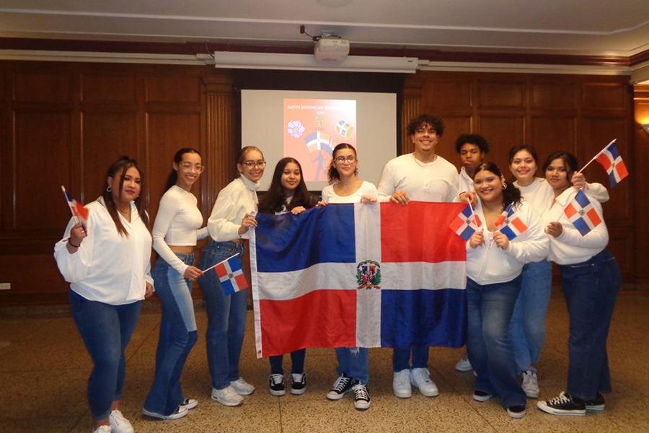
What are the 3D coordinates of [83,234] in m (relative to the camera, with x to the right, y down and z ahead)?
(-1.04, 0.08, 1.99)

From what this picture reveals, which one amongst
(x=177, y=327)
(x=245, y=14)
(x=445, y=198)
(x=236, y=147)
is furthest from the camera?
(x=236, y=147)

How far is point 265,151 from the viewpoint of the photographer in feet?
18.6

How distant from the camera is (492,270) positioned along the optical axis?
2482 millimetres

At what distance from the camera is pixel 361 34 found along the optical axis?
17.4 ft

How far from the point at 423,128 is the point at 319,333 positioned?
1.42m

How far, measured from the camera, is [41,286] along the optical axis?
5453 mm

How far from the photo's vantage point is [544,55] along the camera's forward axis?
609cm

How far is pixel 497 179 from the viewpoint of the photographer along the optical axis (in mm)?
2549

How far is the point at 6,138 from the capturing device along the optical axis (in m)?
5.43

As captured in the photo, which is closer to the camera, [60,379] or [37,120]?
[60,379]

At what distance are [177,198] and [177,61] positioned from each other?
375cm

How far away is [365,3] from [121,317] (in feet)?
12.0

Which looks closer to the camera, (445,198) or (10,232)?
(445,198)

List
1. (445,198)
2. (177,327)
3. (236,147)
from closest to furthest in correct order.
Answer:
(177,327) → (445,198) → (236,147)

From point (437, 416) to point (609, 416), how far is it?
3.02 feet

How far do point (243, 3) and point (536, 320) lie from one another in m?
3.75

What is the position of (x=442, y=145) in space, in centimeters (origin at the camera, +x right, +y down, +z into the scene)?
(153, -92, 600)

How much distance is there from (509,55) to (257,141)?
3.47 meters

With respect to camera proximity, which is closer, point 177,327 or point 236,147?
point 177,327

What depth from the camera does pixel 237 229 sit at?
258cm

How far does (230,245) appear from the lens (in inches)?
104

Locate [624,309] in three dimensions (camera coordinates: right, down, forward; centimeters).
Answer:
(332, 103, 512)
